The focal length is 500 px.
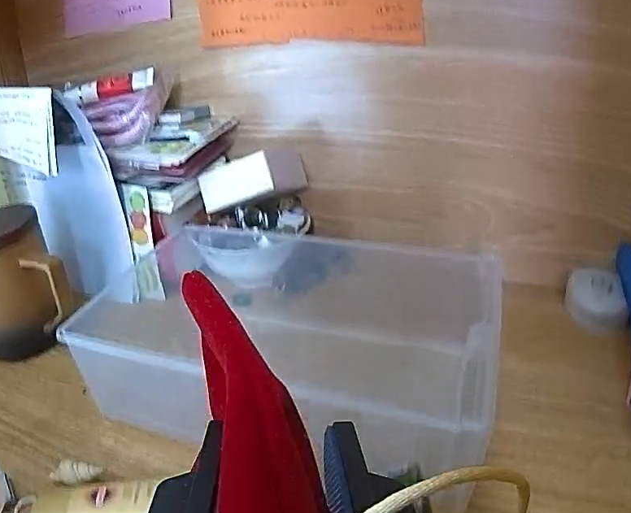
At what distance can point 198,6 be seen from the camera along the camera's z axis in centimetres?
43.2

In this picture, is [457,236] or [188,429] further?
[457,236]

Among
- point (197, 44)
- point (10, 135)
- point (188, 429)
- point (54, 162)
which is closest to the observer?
point (188, 429)

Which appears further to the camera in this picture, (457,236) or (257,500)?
(457,236)

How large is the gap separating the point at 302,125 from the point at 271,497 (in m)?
0.41

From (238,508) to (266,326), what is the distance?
323 mm

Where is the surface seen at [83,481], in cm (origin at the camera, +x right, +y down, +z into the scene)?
(-14.1, 13.6, 26.1)

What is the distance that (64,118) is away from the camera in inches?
14.36

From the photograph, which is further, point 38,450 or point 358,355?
point 358,355

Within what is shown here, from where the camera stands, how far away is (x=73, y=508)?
0.22 m

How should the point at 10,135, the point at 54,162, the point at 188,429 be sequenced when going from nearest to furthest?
the point at 188,429 < the point at 54,162 < the point at 10,135

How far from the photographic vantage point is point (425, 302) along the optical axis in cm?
36.2

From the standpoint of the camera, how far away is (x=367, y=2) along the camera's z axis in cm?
38.5

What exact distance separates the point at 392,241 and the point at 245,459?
0.40 metres

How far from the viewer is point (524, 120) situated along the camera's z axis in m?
0.39

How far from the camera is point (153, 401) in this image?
28.1 centimetres

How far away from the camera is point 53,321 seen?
371mm

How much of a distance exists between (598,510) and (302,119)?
393 mm

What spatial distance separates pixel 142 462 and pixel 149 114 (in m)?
0.29

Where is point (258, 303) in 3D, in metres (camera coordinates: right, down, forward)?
(-0.049, 0.040, 0.426)

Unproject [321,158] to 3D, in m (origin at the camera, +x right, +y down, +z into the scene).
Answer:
(0.006, -0.092, 0.467)

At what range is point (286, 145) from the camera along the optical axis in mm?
473

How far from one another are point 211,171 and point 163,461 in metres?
0.25
